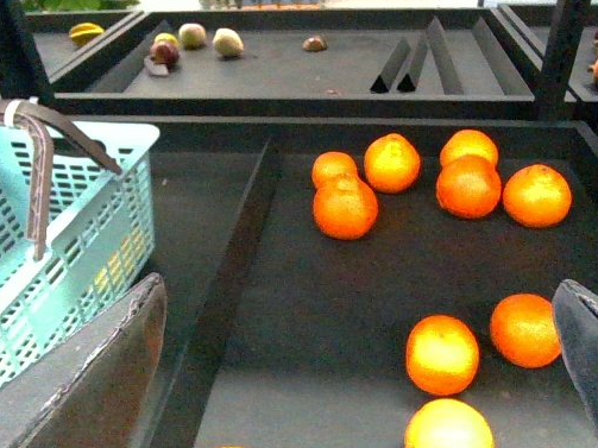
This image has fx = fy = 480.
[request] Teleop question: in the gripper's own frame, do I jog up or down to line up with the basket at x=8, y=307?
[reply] down
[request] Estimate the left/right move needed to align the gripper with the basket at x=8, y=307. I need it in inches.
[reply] left 10.1
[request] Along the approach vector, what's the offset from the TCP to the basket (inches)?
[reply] 7.9
